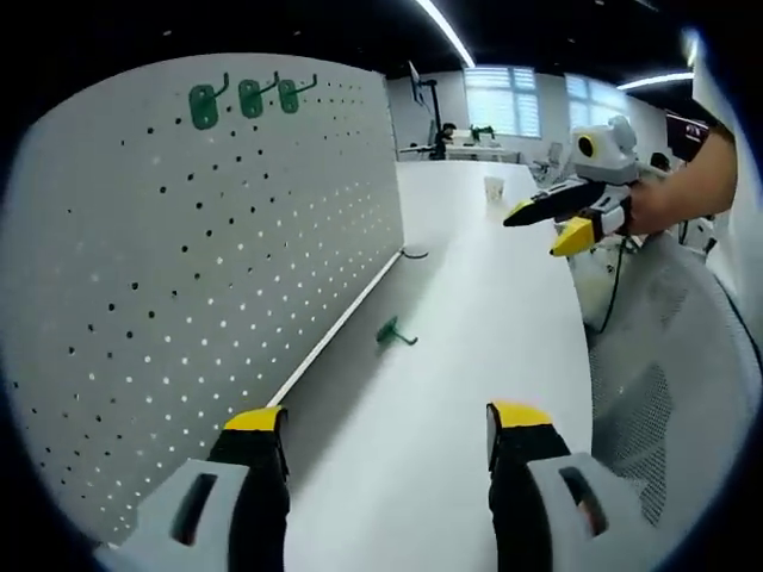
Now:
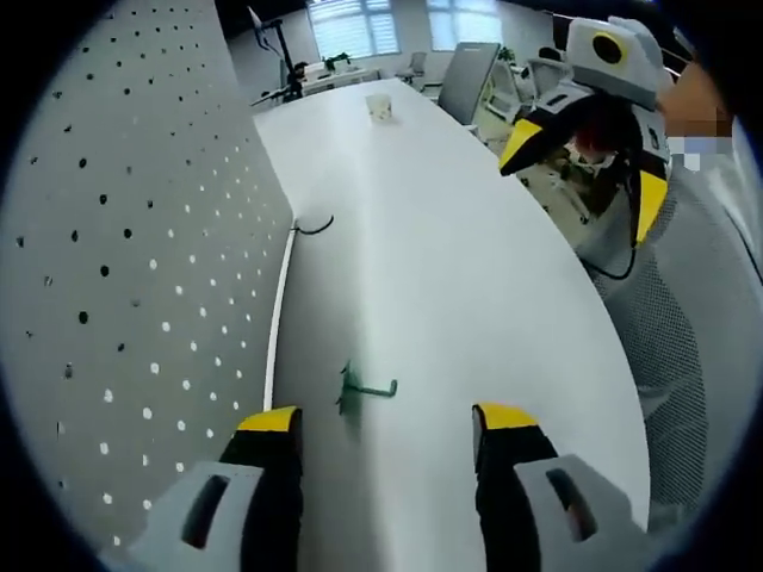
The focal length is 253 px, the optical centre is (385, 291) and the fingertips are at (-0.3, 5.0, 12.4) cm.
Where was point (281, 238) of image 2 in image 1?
[388, 254]
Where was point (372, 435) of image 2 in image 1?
[390, 359]
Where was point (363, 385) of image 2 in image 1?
[399, 332]
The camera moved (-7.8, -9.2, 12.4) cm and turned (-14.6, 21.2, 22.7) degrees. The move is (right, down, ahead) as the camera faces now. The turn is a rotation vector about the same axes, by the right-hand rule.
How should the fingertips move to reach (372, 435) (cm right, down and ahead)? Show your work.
In image 1: (390, 359)
Lens distortion: too large to triangulate
Depth by eye ≈ 17.4 cm
Right of the camera ≈ -1.0 cm
Down from the camera ≈ 11.2 cm
Offset = (right, down, depth) - fingertips = (-1.0, 11.2, 17.4) - (-0.3, 5.0, 12.4) = (-0.7, 6.2, 5.0) cm
Between the fingers? no
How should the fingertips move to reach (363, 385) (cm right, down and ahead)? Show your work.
In image 1: (399, 332)
Lens distortion: small
With the camera's turn undone = (399, 332) rotated by (14.6, -21.2, -22.7) degrees = (308, 279)
Parallax in y = 279 - 385 = -106 px
Pixels from centre = 279 - 291 = -12 px
Depth = (focal length × move down - pixels from centre × move ahead) / parallax = (253 × (-9.2) - (-12) × 12.4) / (-106) = (-2327.6 - (-148.8)) / (-106) = -2178.8 / (-106) = 20.6 cm
Right of the camera ≈ -1.9 cm
Down from the camera ≈ 8.1 cm
Offset = (right, down, depth) - fingertips = (-1.9, 8.1, 20.6) - (-0.3, 5.0, 12.4) = (-1.6, 3.1, 8.2) cm
Between the fingers? no
